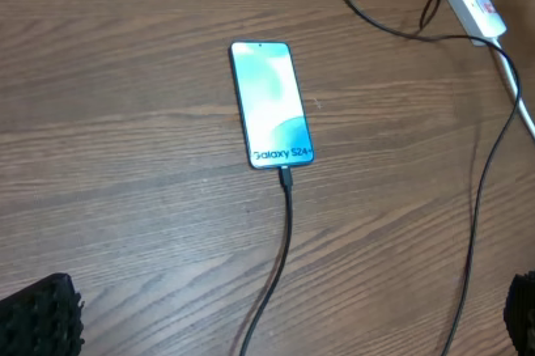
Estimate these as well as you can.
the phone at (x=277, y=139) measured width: 0.075 metres
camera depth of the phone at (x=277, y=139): 0.476 metres
